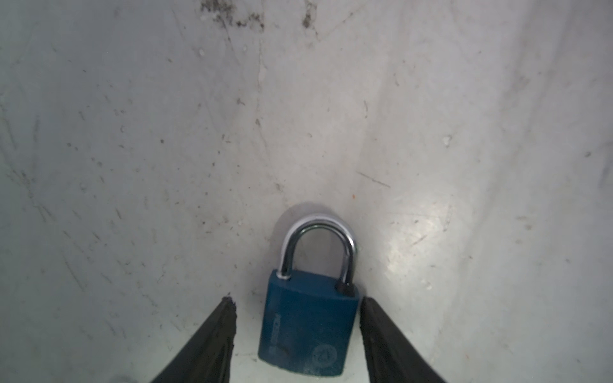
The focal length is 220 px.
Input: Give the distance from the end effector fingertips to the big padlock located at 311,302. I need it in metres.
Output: I'd put it at 0.011 metres.
